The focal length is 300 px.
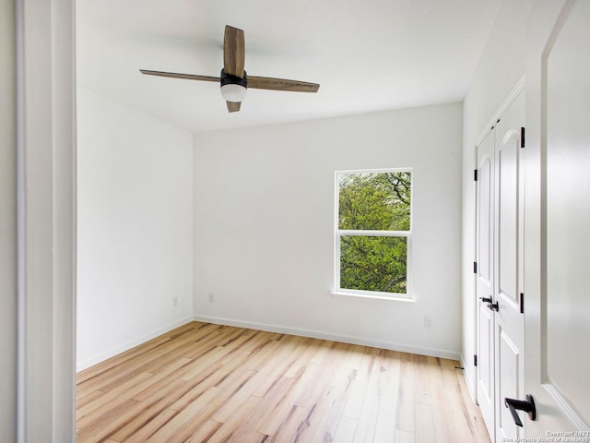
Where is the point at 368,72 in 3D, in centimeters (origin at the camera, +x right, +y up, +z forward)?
(60, 122, 246)

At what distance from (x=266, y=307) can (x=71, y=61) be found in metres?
3.57

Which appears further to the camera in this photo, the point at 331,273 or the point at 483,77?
the point at 331,273

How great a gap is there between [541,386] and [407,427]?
1.67 meters

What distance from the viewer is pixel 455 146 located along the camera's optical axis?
3.08m

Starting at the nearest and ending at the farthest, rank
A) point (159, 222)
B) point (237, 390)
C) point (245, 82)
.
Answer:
point (245, 82) < point (237, 390) < point (159, 222)

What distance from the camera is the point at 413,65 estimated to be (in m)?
2.35

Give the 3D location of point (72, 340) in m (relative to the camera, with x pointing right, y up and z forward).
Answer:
(-0.38, -0.20, 0.52)

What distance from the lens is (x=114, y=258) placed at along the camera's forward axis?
3.09 meters

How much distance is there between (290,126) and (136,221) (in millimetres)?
2100

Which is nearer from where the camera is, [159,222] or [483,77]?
[483,77]

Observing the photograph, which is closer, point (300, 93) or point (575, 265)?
point (575, 265)

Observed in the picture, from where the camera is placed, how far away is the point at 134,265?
3.31 metres

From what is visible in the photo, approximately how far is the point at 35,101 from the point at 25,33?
0.30ft

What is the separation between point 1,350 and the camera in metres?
0.41

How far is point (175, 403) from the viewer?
228 centimetres

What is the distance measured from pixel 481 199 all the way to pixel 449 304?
1.37 meters

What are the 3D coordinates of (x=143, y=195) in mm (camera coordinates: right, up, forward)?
(-1721, 298, 3408)

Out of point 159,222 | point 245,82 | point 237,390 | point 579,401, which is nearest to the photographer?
point 579,401

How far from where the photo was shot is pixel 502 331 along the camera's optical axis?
5.49 ft

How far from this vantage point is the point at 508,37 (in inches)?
62.3

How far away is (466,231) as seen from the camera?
2.83m

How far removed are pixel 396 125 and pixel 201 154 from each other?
8.37ft
